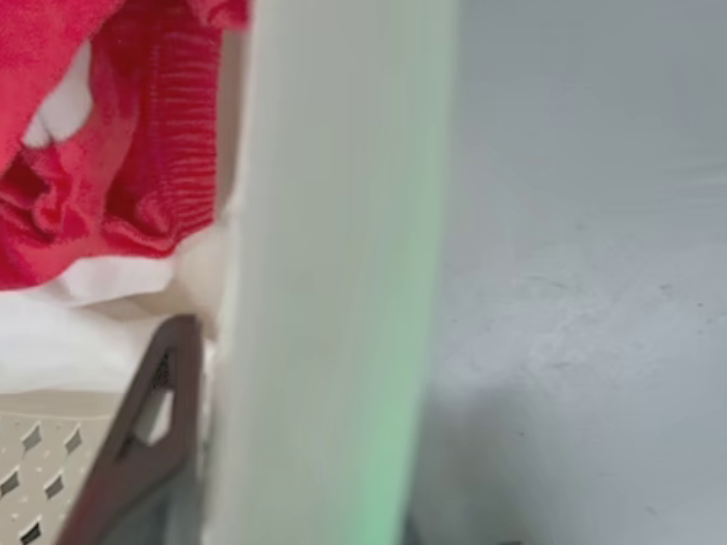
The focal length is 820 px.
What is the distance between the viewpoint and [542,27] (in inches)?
13.41

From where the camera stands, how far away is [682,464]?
422 millimetres

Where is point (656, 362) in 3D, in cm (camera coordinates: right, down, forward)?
(13.1, 4.1, 40.0)

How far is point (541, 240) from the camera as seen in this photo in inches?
15.01

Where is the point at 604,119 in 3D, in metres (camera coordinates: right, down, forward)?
(0.095, -0.062, 0.354)

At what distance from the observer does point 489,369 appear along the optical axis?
41.3 centimetres

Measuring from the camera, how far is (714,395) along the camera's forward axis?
0.404 meters

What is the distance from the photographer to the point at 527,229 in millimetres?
379

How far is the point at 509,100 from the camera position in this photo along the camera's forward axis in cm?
35.4

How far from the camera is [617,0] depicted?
33.4 cm

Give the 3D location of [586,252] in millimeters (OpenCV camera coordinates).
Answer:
(95, -9, 381)

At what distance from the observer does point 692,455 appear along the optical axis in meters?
0.419
